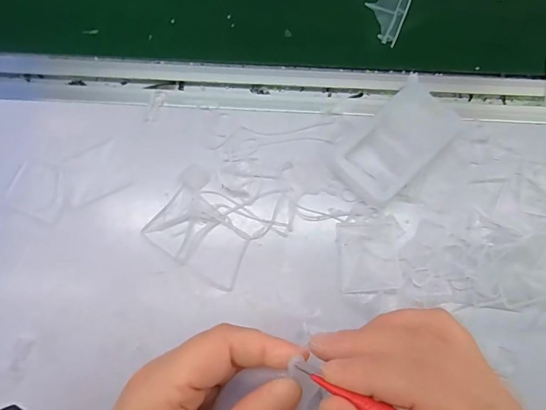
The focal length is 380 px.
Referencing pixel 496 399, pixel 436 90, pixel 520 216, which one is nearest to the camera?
pixel 496 399

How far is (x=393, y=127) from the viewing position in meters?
0.282

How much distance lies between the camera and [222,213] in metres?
0.298

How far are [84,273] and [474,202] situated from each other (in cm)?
29.6

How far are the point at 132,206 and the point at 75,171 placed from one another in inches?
2.23

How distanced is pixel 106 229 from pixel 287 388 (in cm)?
20.1

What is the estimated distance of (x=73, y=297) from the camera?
0.295 meters

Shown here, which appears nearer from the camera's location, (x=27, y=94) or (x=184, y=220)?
(x=184, y=220)

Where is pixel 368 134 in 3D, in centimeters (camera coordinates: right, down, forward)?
(7.2, -5.3, 28.3)

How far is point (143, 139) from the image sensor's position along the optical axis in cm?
31.7

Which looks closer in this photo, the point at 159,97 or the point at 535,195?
the point at 535,195

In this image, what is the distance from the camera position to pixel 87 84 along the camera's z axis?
1.134ft

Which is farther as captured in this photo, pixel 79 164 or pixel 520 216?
pixel 79 164

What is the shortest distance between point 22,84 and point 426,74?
34.9 centimetres

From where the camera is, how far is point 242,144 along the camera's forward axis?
30.8cm

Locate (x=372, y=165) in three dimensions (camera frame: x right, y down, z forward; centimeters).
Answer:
(7.3, -2.9, 27.7)

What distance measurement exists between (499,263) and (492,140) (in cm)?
9.9

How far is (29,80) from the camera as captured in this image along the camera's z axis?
0.352 m

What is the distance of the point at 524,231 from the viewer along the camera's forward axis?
25.8cm

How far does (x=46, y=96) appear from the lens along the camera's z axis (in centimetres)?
34.5

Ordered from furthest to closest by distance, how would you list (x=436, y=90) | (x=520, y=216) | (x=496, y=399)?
1. (x=436, y=90)
2. (x=520, y=216)
3. (x=496, y=399)

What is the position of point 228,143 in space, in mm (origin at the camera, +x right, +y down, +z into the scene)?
(-35, -49, 309)

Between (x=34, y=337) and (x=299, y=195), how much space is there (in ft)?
0.712
